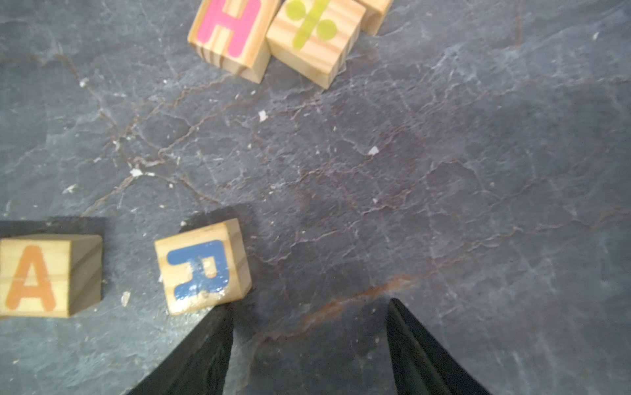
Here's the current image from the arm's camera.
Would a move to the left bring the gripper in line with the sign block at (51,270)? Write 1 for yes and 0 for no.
1
